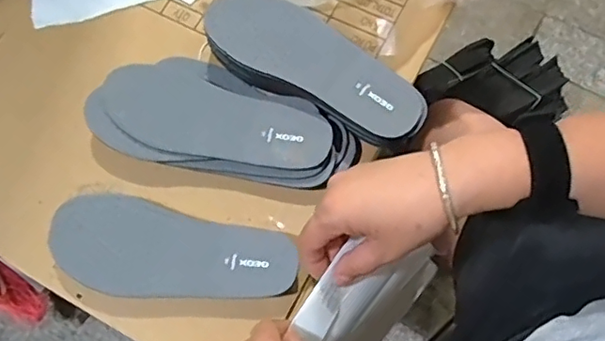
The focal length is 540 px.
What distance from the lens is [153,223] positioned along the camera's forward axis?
1.469ft

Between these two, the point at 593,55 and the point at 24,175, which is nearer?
the point at 24,175

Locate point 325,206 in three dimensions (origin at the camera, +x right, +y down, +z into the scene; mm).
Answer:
(15, 23, 356)

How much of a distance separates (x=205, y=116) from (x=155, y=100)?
47 mm

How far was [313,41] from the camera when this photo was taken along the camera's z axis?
1.529 feet

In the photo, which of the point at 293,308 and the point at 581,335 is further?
the point at 293,308

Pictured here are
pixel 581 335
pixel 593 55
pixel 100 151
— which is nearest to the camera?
pixel 581 335

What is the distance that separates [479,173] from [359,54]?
17.9 cm

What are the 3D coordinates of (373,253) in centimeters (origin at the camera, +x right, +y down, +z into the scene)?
(4.7, 5.4, 35.7)

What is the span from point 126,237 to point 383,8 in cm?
32.2

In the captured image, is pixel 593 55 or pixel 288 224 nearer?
pixel 288 224

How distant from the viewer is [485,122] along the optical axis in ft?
1.941

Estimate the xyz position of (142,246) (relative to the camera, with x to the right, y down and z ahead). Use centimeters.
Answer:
(-13.0, 6.2, 43.9)

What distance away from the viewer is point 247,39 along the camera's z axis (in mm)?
462

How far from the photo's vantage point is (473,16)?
49.01 inches

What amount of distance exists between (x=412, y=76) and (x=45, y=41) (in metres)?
0.353

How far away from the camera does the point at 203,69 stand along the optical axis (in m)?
0.504

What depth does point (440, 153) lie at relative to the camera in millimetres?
338

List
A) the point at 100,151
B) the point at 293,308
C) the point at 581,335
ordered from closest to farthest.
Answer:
the point at 581,335, the point at 293,308, the point at 100,151

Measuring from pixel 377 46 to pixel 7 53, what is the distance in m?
0.355

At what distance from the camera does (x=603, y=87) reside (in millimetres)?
1174

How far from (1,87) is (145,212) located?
199 mm

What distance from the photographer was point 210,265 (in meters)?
0.433
